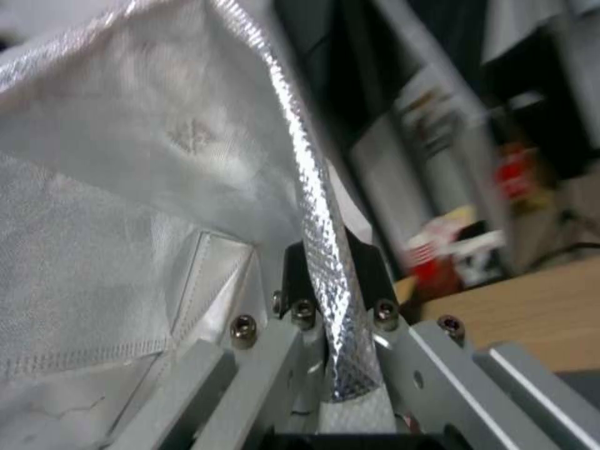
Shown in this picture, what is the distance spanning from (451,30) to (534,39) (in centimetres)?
143.6

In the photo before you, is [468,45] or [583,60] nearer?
[468,45]

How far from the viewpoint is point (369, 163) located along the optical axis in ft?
3.371

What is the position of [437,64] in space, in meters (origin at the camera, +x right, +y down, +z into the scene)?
(0.468, -0.416, 1.027)

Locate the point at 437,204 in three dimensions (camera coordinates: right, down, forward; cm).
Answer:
(58.5, -7.1, 128.4)

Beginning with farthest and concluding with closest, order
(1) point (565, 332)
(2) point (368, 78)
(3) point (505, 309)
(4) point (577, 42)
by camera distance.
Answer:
(4) point (577, 42), (2) point (368, 78), (3) point (505, 309), (1) point (565, 332)

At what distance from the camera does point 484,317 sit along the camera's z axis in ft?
2.239

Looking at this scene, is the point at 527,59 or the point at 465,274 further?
the point at 527,59

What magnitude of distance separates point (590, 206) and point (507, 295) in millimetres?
1751

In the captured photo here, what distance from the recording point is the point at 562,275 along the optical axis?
62.1 cm

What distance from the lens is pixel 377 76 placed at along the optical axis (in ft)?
3.321

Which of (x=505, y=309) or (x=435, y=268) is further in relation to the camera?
(x=435, y=268)

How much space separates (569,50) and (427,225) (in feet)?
5.373

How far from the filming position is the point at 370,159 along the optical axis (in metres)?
1.040

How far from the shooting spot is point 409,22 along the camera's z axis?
1.050m

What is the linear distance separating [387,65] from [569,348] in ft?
2.652

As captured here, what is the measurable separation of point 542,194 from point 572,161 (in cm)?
29.0

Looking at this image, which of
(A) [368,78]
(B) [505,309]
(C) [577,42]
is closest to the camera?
(B) [505,309]

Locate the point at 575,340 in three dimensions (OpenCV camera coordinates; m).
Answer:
(0.466, 0.145, 0.507)

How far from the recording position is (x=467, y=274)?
1115 mm

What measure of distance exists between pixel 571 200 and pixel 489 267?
1422 millimetres

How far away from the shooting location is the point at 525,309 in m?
0.624

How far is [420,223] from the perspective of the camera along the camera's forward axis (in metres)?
1.204
